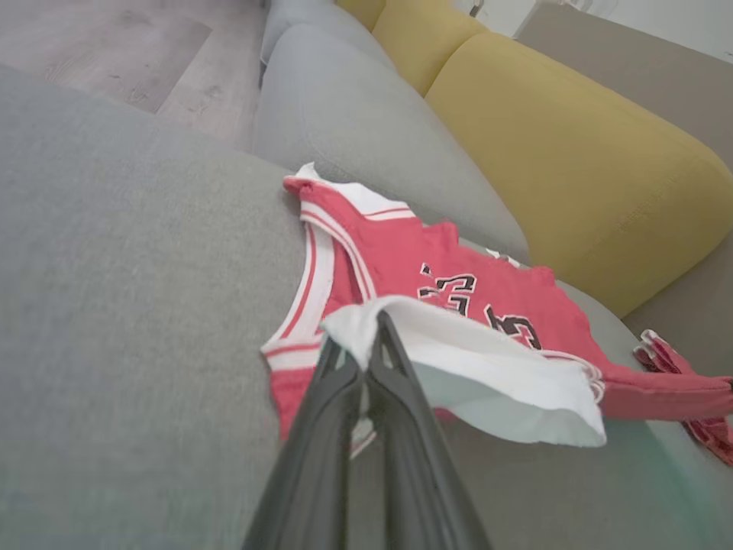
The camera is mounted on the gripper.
measured depth of the spot at pixel column 446, row 176	29.9 inches.
the spot at pixel column 586, row 247 vs the spot at pixel column 153, row 161 closest	The spot at pixel column 153, row 161.
depth to the spot at pixel column 321, row 50	41.9 inches.
the spot at pixel column 444, row 99 range from camera	56.4 inches.
